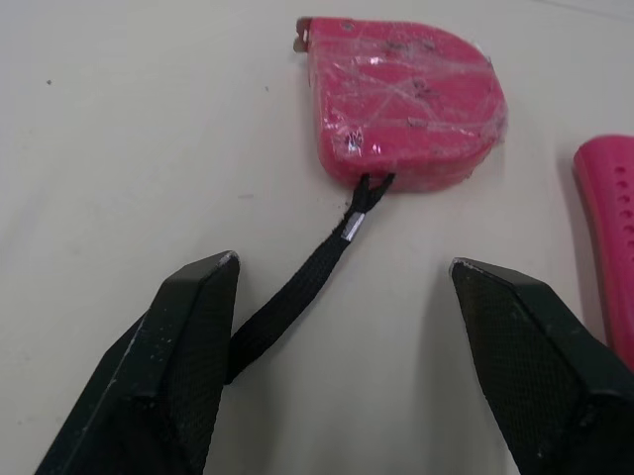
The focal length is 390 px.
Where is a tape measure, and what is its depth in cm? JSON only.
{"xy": [406, 99], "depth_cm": 10.8}
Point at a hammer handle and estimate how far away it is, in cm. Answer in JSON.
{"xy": [606, 228], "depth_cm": 10.2}
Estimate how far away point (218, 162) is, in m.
0.116
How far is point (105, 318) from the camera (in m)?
0.093
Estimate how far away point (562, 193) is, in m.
0.120
